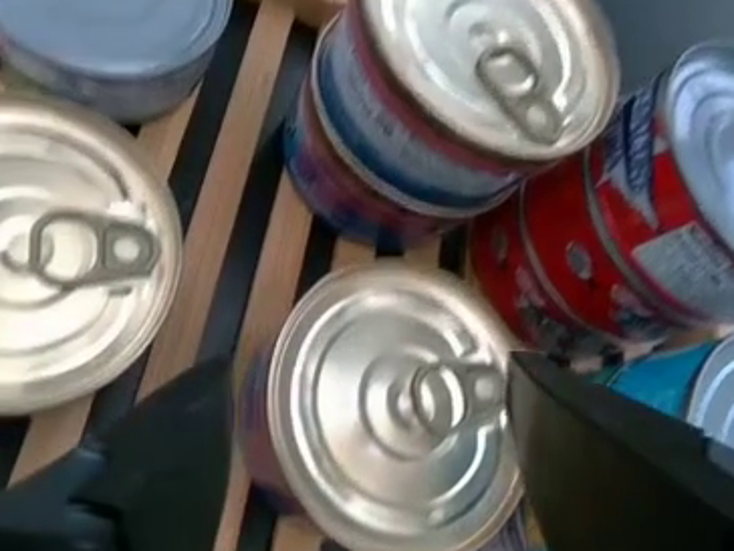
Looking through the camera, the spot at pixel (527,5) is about 21cm away.
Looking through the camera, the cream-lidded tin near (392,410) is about 20cm away.
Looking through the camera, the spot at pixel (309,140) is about 23cm away.
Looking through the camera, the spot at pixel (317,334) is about 19cm away.
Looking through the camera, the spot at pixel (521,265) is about 24cm away.
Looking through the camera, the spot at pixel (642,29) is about 38cm away.
